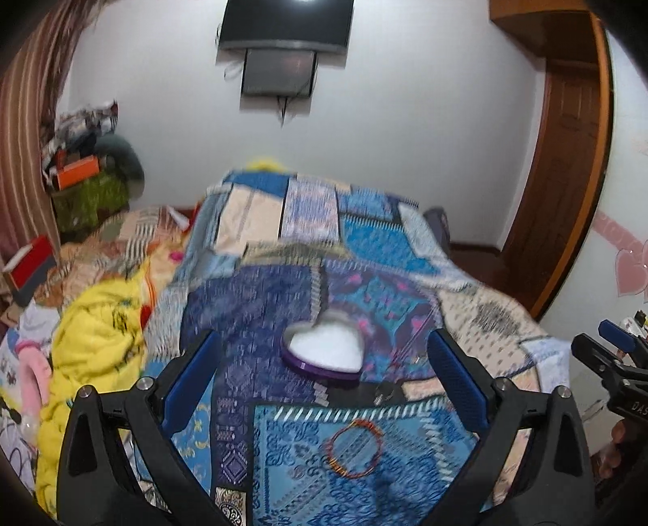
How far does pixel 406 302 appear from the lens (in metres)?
0.386

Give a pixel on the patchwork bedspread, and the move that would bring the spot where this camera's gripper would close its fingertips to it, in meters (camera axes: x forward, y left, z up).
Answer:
(307, 226), offset (0.573, 0.050, 0.133)

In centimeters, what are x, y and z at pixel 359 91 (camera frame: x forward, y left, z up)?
(122.2, -20.1, 100.9)

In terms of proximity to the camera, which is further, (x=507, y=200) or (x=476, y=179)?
(x=507, y=200)

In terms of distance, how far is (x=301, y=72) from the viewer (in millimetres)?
1067

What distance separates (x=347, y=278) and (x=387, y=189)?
1.349m

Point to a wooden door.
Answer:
(567, 161)

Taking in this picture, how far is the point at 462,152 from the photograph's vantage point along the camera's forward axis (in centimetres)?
148.1

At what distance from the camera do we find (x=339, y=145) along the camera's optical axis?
140.2 centimetres

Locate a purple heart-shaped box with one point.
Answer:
(324,356)

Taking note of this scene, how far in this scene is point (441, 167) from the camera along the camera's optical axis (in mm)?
1536

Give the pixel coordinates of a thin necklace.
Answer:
(404, 346)

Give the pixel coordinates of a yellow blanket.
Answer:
(93,344)

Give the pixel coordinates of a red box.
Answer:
(30,266)

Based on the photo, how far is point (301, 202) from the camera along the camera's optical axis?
0.773 m

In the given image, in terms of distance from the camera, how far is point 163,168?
1292mm

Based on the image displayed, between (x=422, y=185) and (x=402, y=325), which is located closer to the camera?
(x=402, y=325)

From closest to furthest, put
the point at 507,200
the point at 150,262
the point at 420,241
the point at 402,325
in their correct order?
the point at 402,325 < the point at 150,262 < the point at 420,241 < the point at 507,200

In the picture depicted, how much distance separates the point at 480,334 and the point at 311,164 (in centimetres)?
136.8

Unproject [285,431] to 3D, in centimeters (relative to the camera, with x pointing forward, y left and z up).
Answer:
(19.9, 3.9, -16.6)

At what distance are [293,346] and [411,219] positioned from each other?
28.01 inches

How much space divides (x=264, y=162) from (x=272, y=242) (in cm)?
99.6

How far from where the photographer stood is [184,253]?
0.537 metres
